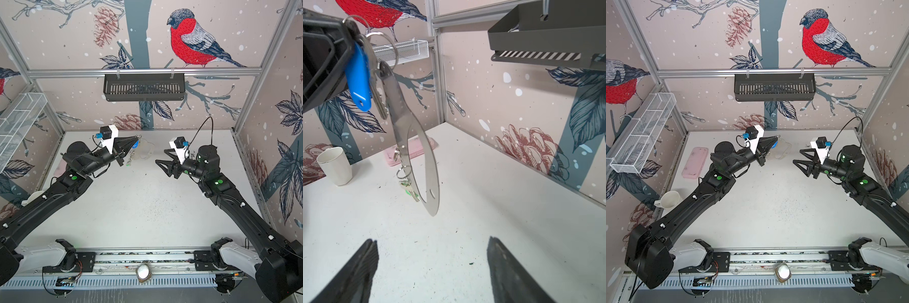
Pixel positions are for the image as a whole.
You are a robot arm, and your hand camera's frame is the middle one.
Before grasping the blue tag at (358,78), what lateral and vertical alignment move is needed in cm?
5.3 left, then 7.6 up

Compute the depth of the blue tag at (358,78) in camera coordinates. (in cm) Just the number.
11.9

